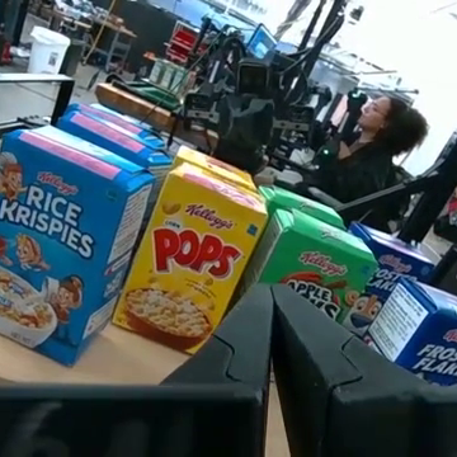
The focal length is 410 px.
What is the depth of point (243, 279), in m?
0.308
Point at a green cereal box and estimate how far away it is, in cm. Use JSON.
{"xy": [311, 258], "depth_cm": 27.9}
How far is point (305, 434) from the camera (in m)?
0.073
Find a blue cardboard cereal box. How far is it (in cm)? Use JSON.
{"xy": [71, 191], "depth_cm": 21.3}
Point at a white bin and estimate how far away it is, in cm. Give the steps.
Pixel: (51, 43)
Endpoints: (30, 49), (64, 53)
Apparent size = √((64 − 30)² + (53 − 49)²) = 34 px
Actual size ≈ 42.3 cm
Distance = focal length × actual size / apparent size = 410 × 42.3 / 34 = 510.1 cm
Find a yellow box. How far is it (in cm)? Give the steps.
Pixel: (210, 215)
Endpoints: (157, 340), (223, 182)
Apparent size = √((223 − 157)² + (340 − 182)²) = 171 px
Actual size ≈ 12.5 cm
Distance = focal length × actual size / apparent size = 410 × 12.5 / 171 = 30.0 cm
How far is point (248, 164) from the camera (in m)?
0.712
